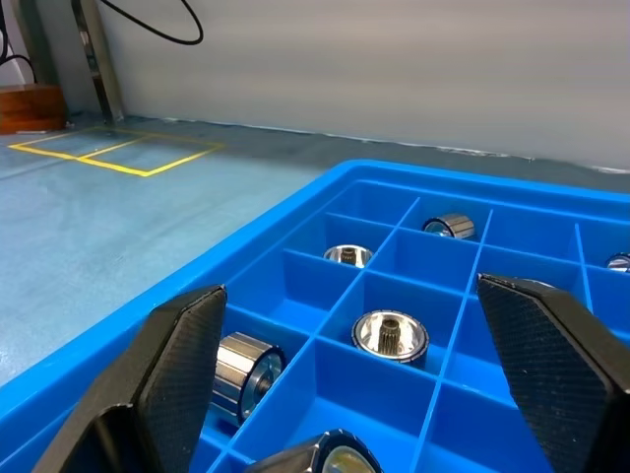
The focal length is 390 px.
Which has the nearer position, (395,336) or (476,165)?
(395,336)

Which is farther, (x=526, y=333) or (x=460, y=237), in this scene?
(x=460, y=237)

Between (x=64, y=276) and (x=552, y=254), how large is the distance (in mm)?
331

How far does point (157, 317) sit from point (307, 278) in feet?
0.47

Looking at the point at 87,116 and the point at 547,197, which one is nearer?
the point at 547,197

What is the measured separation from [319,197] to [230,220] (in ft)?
0.44

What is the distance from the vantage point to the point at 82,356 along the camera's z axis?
0.12 metres

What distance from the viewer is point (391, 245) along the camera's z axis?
0.23 meters

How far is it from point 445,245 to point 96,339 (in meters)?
0.17

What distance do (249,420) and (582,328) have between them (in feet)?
0.33

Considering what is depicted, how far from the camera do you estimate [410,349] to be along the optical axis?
17.0 cm

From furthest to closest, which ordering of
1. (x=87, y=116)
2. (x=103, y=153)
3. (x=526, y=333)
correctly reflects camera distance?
1. (x=87, y=116)
2. (x=103, y=153)
3. (x=526, y=333)

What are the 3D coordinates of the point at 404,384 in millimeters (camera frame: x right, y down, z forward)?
(33, 56, 148)

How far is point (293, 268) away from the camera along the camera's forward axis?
220mm

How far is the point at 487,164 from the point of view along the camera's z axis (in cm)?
46.0

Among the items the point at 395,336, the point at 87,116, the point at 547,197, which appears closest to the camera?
the point at 395,336

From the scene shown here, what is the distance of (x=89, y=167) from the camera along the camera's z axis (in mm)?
517

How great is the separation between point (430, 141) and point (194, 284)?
0.44 meters

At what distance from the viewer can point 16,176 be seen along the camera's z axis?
488 mm

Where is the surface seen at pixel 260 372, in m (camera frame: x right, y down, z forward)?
(-0.023, 0.054, 0.156)

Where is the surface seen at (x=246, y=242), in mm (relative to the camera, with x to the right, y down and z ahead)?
(-35, 2, 193)

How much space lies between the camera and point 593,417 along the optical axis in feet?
0.21

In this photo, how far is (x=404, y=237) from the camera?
9.12 inches
